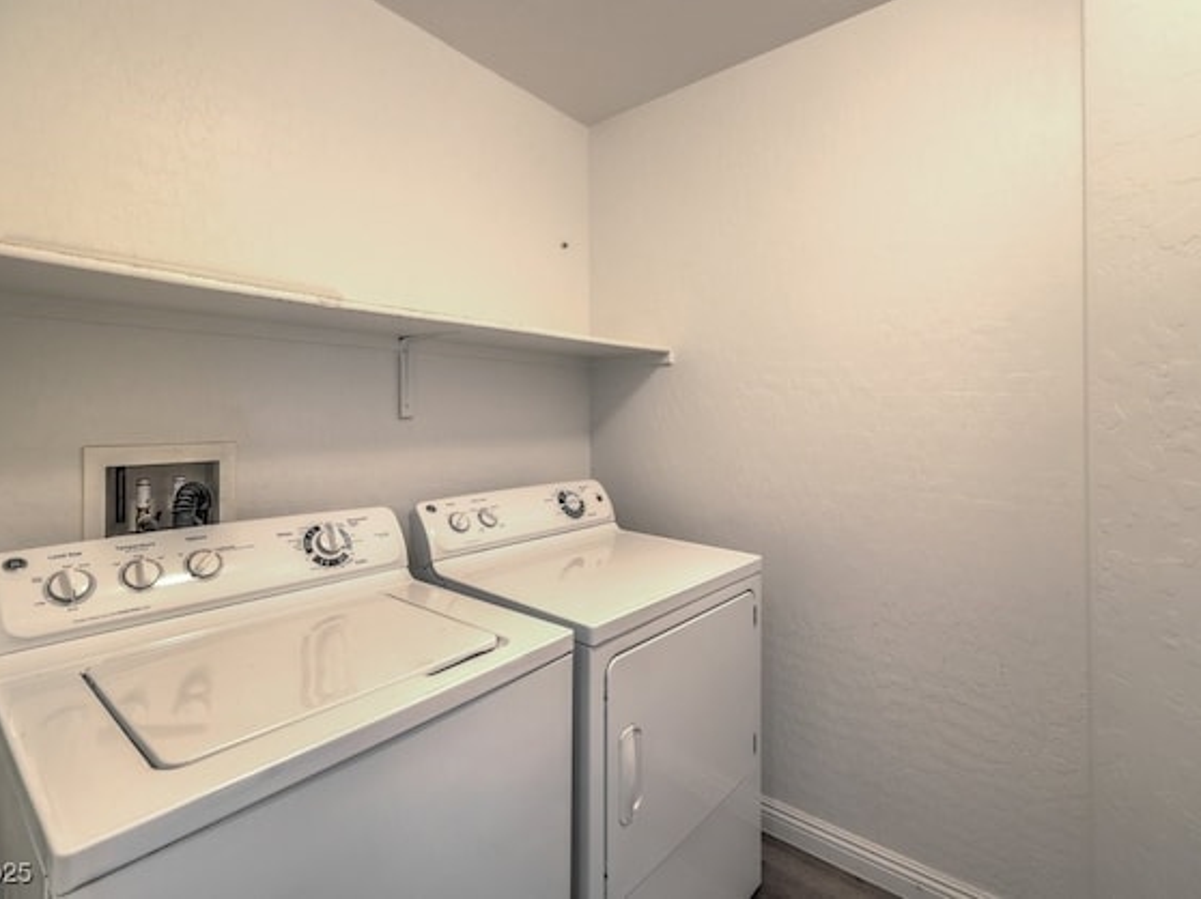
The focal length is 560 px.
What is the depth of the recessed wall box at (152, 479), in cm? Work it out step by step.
Endpoints: (80, 492), (234, 487)
True span ≈ 34.7 cm
Span in the image = √((234 − 80)² + (492 − 487)²) = 154 px
Distance from the camera = focal length × true span ÷ span in the image = 560 × 34.7 ÷ 154 = 126.2 cm
